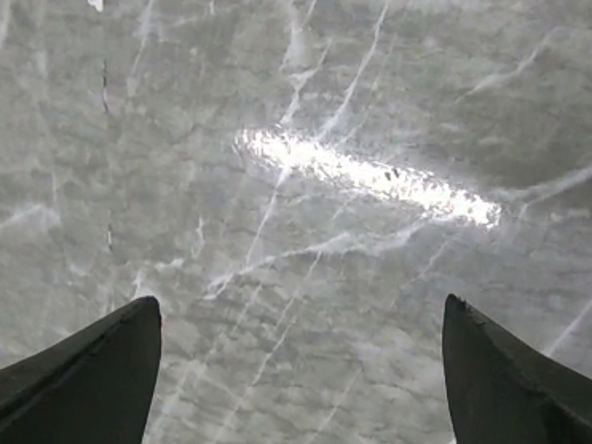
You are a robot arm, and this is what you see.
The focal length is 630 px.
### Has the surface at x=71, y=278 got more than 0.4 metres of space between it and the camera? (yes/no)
No

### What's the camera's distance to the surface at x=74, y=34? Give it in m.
0.263 metres

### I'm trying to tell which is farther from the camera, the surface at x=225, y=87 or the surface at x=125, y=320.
The surface at x=225, y=87

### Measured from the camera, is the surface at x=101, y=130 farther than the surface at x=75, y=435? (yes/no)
Yes

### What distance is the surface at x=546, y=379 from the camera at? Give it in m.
0.092 metres

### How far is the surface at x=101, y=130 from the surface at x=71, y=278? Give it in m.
0.087 metres

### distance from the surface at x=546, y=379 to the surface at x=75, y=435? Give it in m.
0.073 metres

